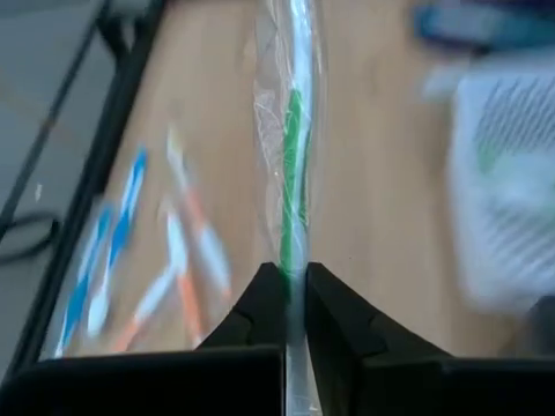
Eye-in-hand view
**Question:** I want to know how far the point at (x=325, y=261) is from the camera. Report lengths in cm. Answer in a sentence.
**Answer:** Looking through the camera, the point at (x=325, y=261) is about 29.0cm away.

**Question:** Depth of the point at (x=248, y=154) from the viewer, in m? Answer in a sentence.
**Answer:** From where the picture was taken, the point at (x=248, y=154) is about 0.355m away.

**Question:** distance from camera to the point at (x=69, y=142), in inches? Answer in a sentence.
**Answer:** The depth of the point at (x=69, y=142) is 64.3in.

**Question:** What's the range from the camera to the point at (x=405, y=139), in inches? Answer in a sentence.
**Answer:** The point at (x=405, y=139) sits 13.2in from the camera.

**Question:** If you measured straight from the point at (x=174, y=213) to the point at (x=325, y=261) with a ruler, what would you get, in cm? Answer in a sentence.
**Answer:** Measured point to point, the point at (x=174, y=213) and the point at (x=325, y=261) are 14.2cm apart.

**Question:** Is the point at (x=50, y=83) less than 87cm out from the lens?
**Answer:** no

